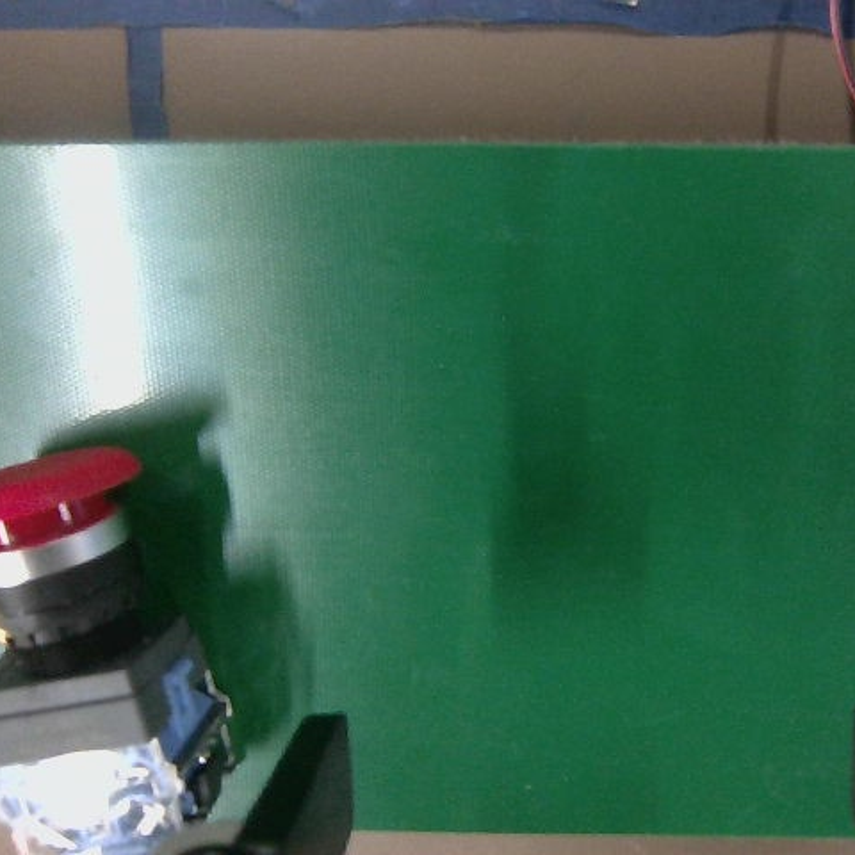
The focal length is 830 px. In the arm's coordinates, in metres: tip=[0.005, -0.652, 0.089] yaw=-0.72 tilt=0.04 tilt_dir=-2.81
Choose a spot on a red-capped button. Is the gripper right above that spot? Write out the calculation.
Red-capped button: at (22, 506)
Where the gripper would land: (590, 674)
Gap right in the picture ~ -0.105 m
Gap up in the picture ~ 0.046 m
Picture right, in the arm's axes = (cos(yaw), sin(yaw)) = (cos(-0.72), sin(-0.72)) = (0.752, -0.659)
Picture up, in the arm's axes = (-sin(yaw), cos(yaw)) = (0.659, 0.752)
Move = gap right * picture right + gap up * picture up = -0.105 * (0.752, -0.659) + 0.046 * (0.659, 0.752) = (-0.049, 0.104) m
New position = tip + move = (0.005, -0.652) + (-0.049, 0.104) = (-0.044, -0.548) m
Distance to move = sqrt((-0.049)**2 + 0.104**2) = 0.115 m
Lined up (within 0.02 m)? 0.115 >= 0.02, so no
